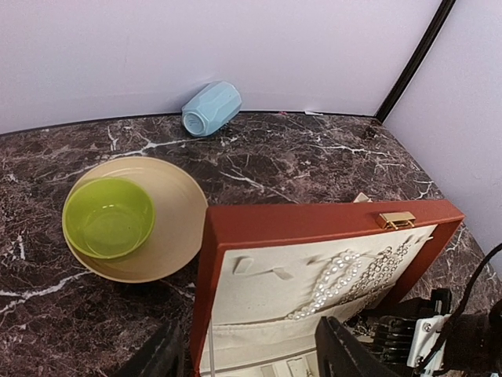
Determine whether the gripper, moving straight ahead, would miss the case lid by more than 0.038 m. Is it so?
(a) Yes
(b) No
(b)
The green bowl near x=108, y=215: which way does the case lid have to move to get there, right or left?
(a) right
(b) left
(b)
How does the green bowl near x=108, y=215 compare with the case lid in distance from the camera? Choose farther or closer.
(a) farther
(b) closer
(a)
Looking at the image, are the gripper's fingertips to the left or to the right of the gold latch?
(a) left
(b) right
(a)
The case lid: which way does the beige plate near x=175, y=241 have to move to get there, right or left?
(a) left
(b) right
(b)
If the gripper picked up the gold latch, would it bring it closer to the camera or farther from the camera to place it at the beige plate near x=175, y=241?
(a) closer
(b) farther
(b)
